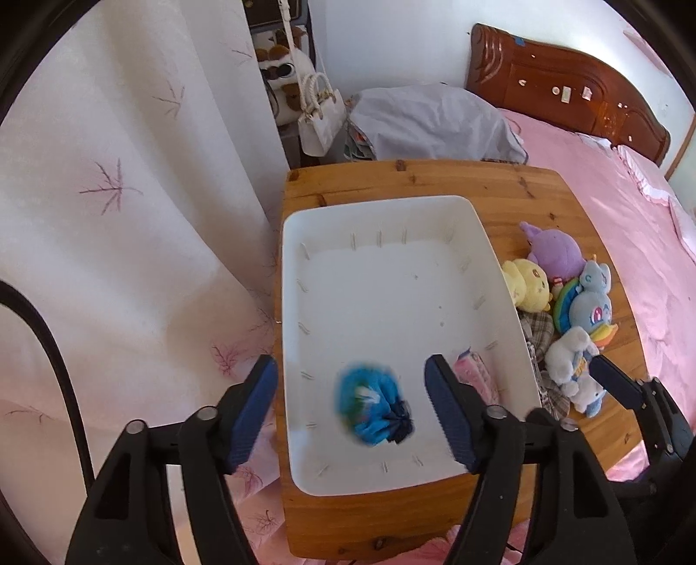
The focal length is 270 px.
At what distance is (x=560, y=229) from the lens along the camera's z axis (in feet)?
1.15

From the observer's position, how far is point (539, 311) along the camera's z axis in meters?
0.28

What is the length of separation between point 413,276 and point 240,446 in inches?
11.34

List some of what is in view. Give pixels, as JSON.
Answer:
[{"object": "bin", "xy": [440, 207]}]

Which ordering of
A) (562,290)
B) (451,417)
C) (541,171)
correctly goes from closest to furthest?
(451,417) < (562,290) < (541,171)

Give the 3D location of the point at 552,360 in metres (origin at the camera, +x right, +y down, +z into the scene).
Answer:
(0.240, 0.082, 0.239)

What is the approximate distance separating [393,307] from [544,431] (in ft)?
0.83

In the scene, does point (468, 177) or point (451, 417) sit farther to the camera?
point (468, 177)

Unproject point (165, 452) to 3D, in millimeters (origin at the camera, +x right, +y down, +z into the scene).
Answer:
(-59, 52, 59)

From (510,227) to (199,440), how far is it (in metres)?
0.46

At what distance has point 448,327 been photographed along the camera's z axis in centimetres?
29.4

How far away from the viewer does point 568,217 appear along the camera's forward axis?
1.158ft

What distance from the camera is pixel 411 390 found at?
0.878 ft

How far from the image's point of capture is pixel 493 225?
1.222 ft

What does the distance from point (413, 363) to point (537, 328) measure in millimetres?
170

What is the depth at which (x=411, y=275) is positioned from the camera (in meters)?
0.33

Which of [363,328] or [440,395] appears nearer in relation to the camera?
[440,395]

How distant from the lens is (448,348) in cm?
28.4
